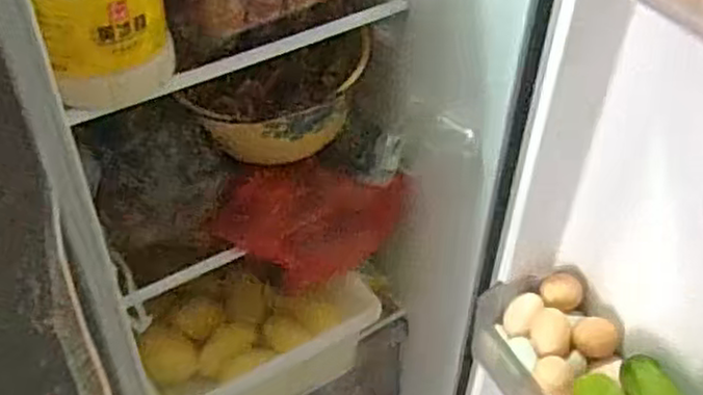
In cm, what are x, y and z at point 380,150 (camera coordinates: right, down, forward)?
(3.4, -5.7, 90.2)

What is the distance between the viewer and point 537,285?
796 mm

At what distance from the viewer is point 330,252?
101.0 centimetres

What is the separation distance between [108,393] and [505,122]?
47.8 cm

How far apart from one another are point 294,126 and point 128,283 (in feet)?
0.85

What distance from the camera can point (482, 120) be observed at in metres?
0.80

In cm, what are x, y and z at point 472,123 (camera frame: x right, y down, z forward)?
(13.0, -8.0, 80.5)

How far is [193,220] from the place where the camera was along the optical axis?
2.868 ft

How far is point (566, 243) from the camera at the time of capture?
0.78 m

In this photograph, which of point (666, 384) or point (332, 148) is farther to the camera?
point (332, 148)

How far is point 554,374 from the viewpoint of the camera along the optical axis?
721 mm

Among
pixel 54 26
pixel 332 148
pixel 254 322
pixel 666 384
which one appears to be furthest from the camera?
pixel 254 322

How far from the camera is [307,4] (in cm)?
76.7

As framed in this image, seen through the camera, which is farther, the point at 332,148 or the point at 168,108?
the point at 332,148

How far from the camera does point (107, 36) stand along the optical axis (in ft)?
2.02

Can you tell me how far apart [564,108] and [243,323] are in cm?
52.5

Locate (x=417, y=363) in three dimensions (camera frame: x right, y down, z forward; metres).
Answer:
(0.118, 0.301, 1.331)

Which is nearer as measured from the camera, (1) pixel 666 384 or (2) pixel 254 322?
(1) pixel 666 384

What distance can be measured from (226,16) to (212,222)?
277mm

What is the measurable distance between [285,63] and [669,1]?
497mm

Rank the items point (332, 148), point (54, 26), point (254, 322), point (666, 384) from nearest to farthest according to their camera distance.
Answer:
point (54, 26) → point (666, 384) → point (332, 148) → point (254, 322)

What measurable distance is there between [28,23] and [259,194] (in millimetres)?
500

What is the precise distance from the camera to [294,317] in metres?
1.02
